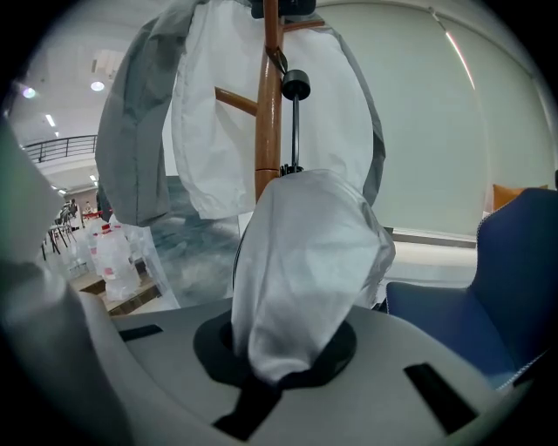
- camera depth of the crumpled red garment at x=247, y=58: no crumpled red garment in this image
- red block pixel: red block not found
